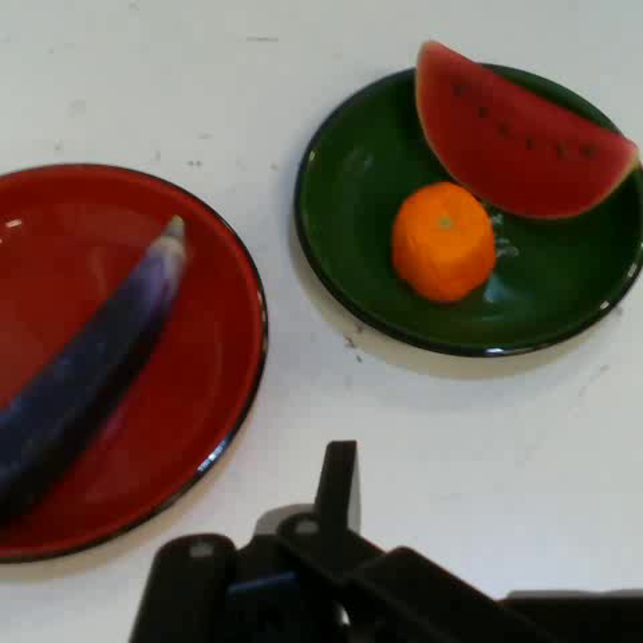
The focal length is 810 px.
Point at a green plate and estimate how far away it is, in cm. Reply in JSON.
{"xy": [347, 228], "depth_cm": 51.7}
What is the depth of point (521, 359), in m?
0.487
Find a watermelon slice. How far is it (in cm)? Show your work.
Pixel: (520, 127)
Edge pixels: (416, 99), (609, 196)
Size in the image = sqrt((609 - 416)**2 + (196 - 99)**2) = 216 px
Real size ~ 13.4 cm
Depth = focal length * real size / size in the image = 810 * 13.4 / 216 = 50.2 cm
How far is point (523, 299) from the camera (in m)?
0.503
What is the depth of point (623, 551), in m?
0.434
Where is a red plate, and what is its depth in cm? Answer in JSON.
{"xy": [213, 403], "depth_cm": 46.4}
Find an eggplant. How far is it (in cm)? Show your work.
Pixel: (79, 377)
Edge pixels: (58, 354), (116, 406)
Size in the image = sqrt((116 - 58)**2 + (406 - 354)**2) = 78 px
Real size ~ 4.2 cm
Depth = focal length * real size / size in the image = 810 * 4.2 / 78 = 43.6 cm
